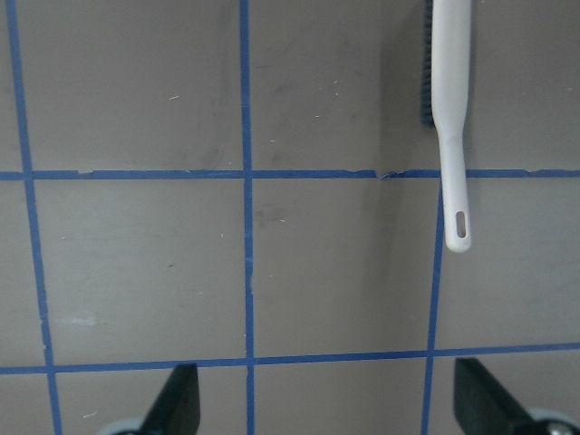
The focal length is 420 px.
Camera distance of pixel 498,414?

11.3 centimetres

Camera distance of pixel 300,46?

46.9 centimetres

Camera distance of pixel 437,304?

54.6 centimetres

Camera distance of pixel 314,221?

51.0 centimetres

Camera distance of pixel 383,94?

48.7 centimetres

